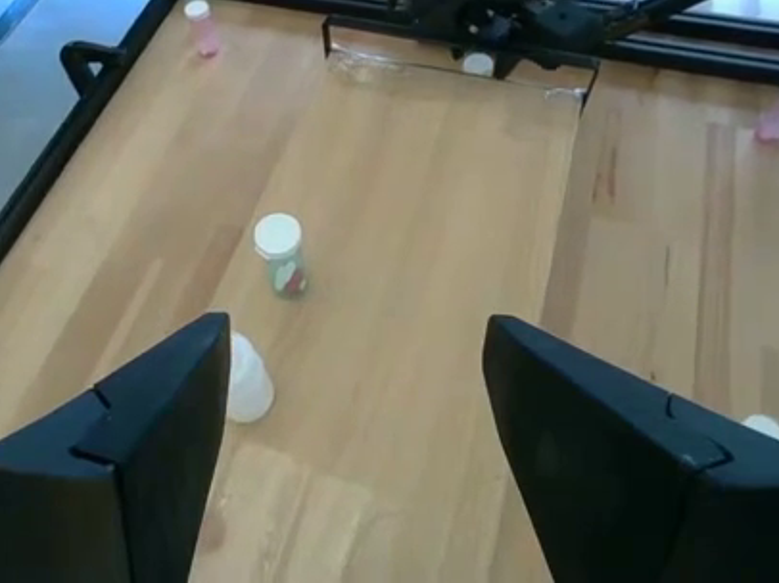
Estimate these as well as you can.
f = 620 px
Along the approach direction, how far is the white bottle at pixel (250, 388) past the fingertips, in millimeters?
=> 183 mm from the fingertips.
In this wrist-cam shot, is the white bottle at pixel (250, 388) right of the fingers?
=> No
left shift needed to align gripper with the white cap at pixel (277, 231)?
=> Yes
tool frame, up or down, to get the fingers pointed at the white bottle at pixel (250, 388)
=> Go down.
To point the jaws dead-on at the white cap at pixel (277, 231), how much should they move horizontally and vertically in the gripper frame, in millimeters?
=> You'd move 25 mm left and 56 mm down.
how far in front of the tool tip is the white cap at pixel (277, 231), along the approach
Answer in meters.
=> Roughly 0.230 m ahead of the tips.
